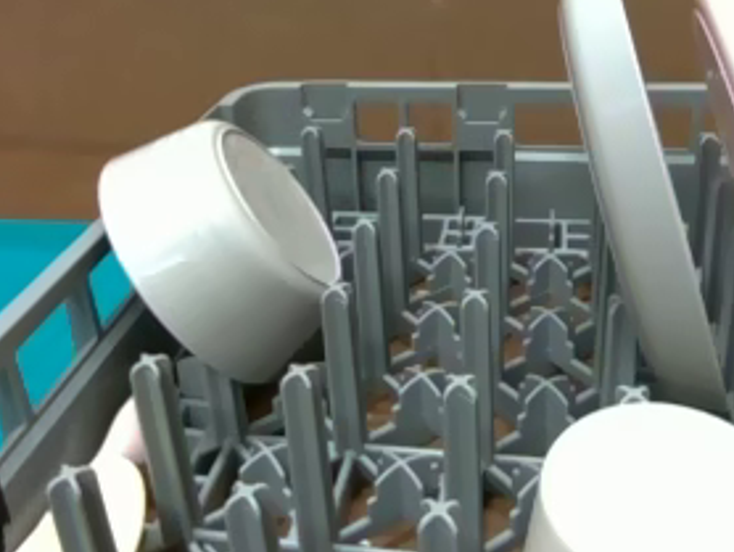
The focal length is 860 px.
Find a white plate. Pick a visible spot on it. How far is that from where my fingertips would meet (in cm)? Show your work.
Where the fingertips would meet: at (399, 499), depth ~ 9.5 cm
White plate: at (616, 122), depth ~ 26.0 cm
Forward = object depth - fingertip depth = 26.0 - 9.5 = 16.5 cm
Right of the fingertips ~ 6.5 cm
Down from the fingertips ~ -5.4 cm
Distance = sqrt(forward**2 + right**2 + down**2) = sqrt(16.5**2 + 6.5**2 + (-5.4)**2) = 18.5 cm
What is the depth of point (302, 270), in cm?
33.9
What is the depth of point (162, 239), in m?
0.32
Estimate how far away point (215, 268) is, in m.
0.32
